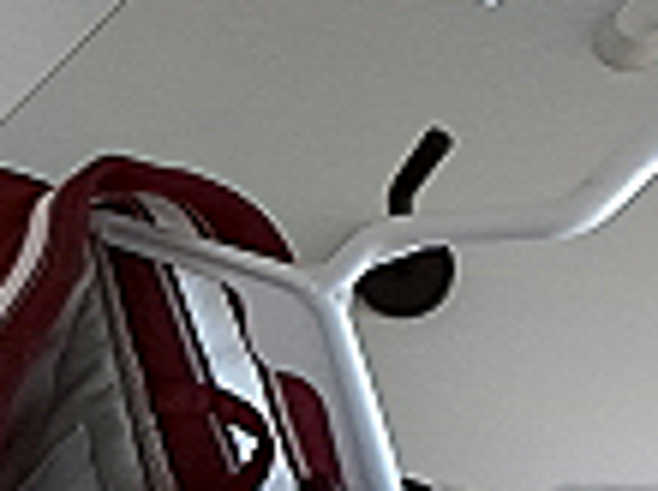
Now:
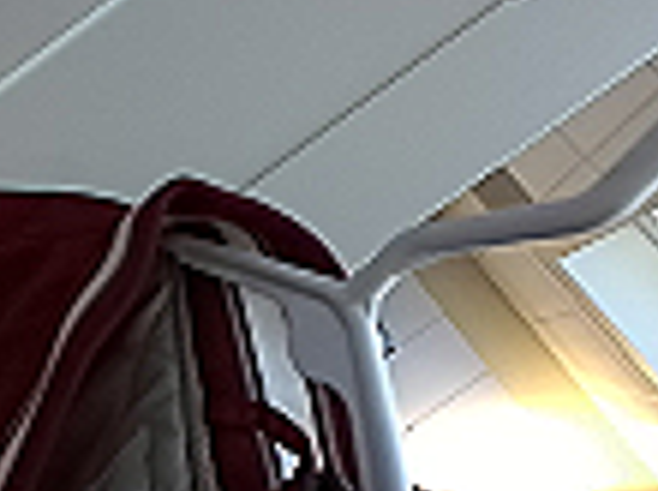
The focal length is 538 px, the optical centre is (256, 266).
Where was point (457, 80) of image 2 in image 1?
[451, 424]
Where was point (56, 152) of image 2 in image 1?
out of view
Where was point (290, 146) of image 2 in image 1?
out of view
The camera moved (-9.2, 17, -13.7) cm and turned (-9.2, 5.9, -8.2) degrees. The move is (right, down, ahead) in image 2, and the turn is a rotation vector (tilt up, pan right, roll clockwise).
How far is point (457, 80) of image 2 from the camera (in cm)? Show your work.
In image 1: (451, 424)
Lens distortion: small
Without the rotation = (451, 424) rotated by (9.2, -5.9, 8.2) degrees = (368, 351)
Shift in y = 351 - 80 = 271 px
Pixels from centre = 351 - 266 = 85 px
Depth = (focal length * move down - pixels from centre * move ahead) / shift = (538 * 17 - 85 * (-13.7)) / 271 = (9146 - (-1164.5)) / 271 = 10310.5 / 271 = 38.0 cm
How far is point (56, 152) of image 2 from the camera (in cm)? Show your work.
In image 1: out of view, so can't triangulate
Depth by eye ≈ 39.7 cm
